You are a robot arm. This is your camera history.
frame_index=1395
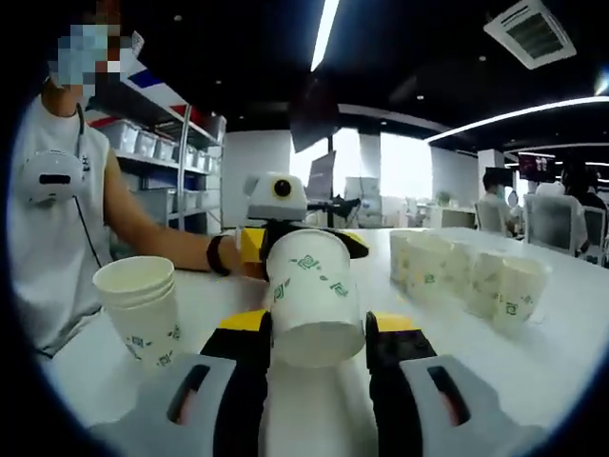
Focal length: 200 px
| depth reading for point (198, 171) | 2.42 m. |
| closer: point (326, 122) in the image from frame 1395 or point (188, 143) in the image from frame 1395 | Point (326, 122) in the image from frame 1395. |
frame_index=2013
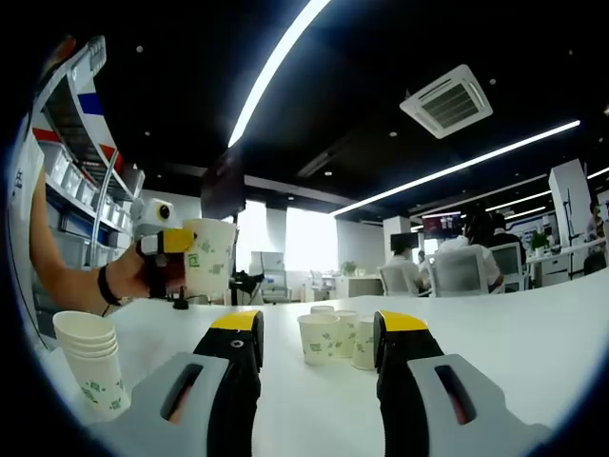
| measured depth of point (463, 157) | 3.00 m. |
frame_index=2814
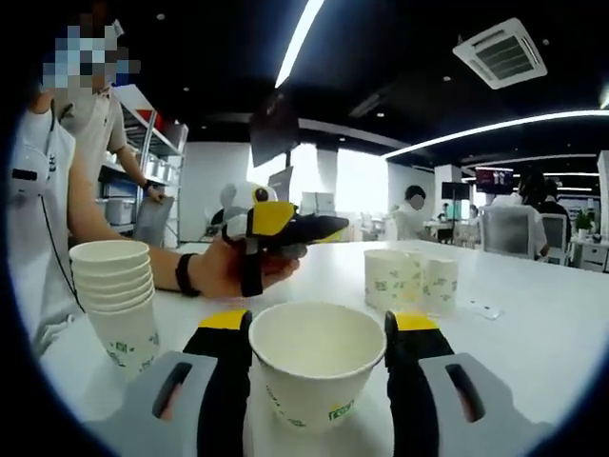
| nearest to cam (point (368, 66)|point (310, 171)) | Point (368, 66). |
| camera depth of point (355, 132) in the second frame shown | 2.87 m. |
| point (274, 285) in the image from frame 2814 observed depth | 0.37 m. |
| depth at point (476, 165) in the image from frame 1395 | 5.00 m. |
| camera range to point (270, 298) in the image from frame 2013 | 3.05 m. |
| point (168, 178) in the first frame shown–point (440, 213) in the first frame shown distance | 4.62 m. |
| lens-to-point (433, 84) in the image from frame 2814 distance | 2.16 m. |
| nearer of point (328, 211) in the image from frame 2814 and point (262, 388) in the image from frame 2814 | Point (262, 388) in the image from frame 2814. |
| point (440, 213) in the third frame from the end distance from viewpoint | 3.35 m. |
